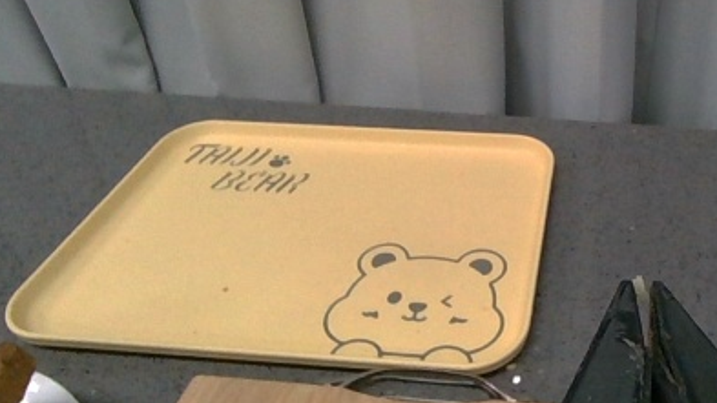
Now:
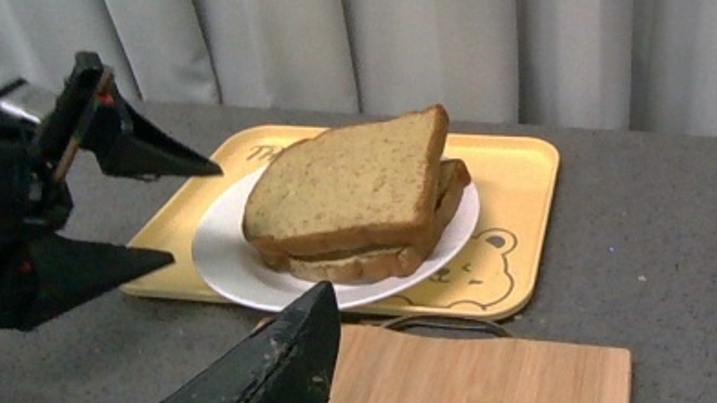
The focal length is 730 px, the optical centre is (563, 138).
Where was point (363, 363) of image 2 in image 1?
out of view
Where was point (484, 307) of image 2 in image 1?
[469, 355]
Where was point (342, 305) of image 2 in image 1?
[293, 357]
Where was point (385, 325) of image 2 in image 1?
[348, 383]
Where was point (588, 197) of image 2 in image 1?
[589, 208]
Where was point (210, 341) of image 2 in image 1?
out of view
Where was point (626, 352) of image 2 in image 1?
out of view
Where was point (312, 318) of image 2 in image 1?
on the gripper
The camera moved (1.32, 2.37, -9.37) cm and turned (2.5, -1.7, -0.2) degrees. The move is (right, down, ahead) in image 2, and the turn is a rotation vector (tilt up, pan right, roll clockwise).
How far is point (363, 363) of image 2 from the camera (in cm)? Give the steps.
Match in image 1: out of view, so can't triangulate
Depth by eye ≈ 44.0 cm
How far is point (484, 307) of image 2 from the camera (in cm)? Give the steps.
Match in image 1: (469, 355)
Lens distortion: small
Without the rotation = (469, 355) rotated by (-2.5, 1.7, 0.2) degrees = (489, 389)
Shift in y = 389 − 307 = 82 px
Pixels from centre = 389 − 138 = 251 px
Depth = (focal length × move down − pixels from centre × move ahead) ÷ shift = (730 × 2.37 − 251 × (-9.37)) ÷ 82 = (1730.1 − (-2351.87)) ÷ 82 = 4081.97 ÷ 82 = 49.8 cm
